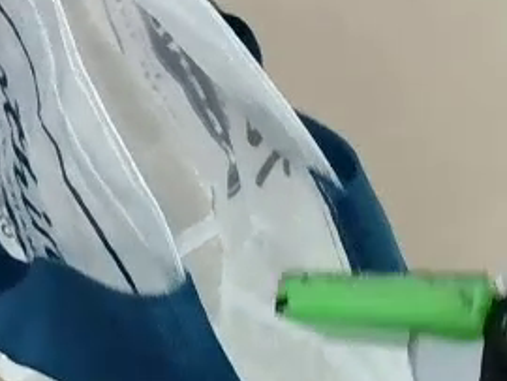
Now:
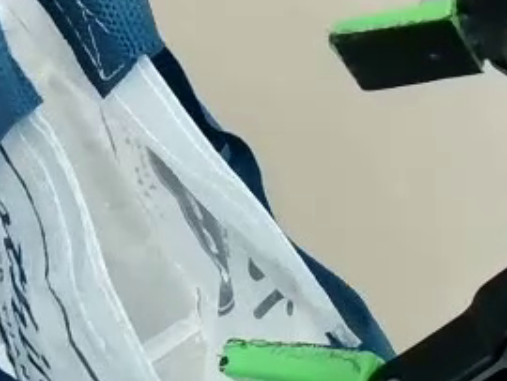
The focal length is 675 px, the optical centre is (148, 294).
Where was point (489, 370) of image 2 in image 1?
on the gripper
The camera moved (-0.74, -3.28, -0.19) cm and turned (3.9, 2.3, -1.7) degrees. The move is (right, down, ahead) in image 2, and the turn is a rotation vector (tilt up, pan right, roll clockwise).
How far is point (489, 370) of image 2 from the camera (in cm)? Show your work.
Match in image 1: it moves with the camera, so can't triangulate
Depth by eye: about 10.2 cm
